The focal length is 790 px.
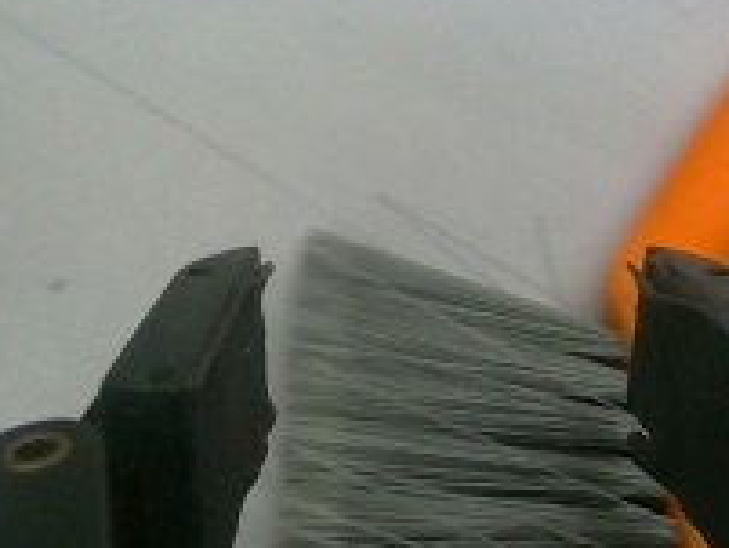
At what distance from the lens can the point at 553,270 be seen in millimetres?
162

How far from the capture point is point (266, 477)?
147mm

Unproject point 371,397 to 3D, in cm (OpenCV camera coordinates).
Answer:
(0.1, 2.4, 15.2)

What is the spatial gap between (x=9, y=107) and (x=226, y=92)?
0.06 meters

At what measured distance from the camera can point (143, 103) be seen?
0.20 m

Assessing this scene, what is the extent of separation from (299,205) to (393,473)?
0.210 ft

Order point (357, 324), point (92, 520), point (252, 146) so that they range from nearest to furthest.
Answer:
point (92, 520) < point (357, 324) < point (252, 146)

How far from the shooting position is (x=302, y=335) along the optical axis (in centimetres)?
16.0

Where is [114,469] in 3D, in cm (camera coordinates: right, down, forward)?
(-2.2, 1.7, 7.0)

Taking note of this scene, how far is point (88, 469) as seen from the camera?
6.5 cm

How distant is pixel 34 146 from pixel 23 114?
0.01 metres

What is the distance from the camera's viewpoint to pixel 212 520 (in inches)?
2.88

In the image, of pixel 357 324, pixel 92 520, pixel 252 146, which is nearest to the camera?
pixel 92 520

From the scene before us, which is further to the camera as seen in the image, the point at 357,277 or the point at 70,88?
the point at 70,88

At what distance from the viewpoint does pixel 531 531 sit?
13.6 cm

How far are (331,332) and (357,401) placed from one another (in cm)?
1.6

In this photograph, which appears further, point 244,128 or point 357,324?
point 244,128

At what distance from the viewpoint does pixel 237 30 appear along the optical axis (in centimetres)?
20.4

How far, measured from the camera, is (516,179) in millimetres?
174

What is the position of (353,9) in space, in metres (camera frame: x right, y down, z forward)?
(-0.003, -0.069, 0.204)

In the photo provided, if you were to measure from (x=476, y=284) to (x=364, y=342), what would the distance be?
0.03m

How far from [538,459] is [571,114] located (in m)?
0.08
